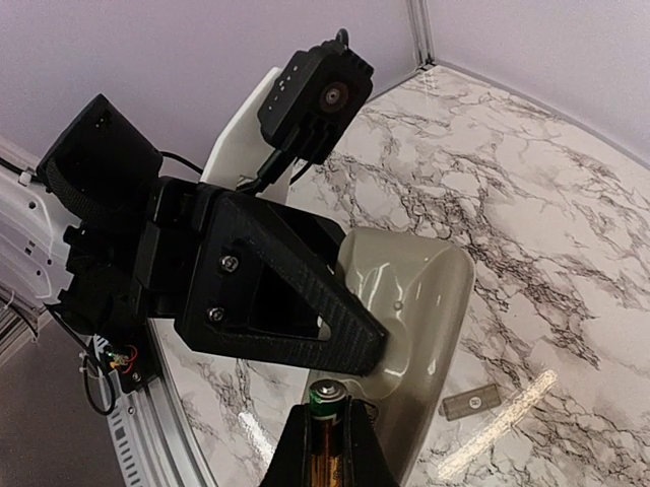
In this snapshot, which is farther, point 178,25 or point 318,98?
point 178,25

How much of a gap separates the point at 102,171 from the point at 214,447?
0.310 metres

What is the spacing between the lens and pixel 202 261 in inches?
5.20

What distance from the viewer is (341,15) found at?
1.889 feet

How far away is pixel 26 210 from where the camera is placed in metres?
0.194

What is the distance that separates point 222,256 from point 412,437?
0.305ft

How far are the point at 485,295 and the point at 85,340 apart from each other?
0.591 m

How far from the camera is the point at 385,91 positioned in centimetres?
63.8

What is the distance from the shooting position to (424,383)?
97mm

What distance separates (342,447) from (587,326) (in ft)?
1.126

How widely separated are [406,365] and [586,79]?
595 mm

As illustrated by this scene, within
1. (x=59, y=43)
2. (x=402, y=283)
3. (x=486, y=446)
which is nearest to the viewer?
(x=402, y=283)

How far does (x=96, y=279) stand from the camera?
236mm

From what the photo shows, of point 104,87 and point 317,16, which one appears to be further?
point 317,16

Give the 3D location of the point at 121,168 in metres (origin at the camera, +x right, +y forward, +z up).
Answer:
(-0.110, 0.173, 0.040)

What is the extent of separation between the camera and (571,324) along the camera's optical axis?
29.1cm

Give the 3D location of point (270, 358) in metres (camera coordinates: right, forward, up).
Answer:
(-0.016, 0.119, -0.042)

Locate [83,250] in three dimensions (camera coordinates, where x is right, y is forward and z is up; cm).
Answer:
(-16.8, 21.4, -0.7)

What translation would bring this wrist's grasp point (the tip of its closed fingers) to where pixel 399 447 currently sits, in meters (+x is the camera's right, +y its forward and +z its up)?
(0.024, 0.003, -0.016)

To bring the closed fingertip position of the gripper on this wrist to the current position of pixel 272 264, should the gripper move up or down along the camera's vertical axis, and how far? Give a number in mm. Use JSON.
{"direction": "up", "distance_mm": 43}

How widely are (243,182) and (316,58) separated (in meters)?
0.068

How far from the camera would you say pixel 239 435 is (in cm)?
32.9

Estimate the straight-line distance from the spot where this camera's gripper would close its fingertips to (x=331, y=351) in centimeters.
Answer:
2.1

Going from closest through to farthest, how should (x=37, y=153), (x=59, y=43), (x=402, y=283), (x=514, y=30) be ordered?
(x=402, y=283) < (x=59, y=43) < (x=37, y=153) < (x=514, y=30)

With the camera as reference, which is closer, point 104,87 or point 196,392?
point 196,392

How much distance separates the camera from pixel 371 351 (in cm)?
10.1

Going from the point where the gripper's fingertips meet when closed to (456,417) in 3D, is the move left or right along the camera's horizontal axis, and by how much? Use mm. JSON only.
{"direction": "right", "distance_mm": 128}
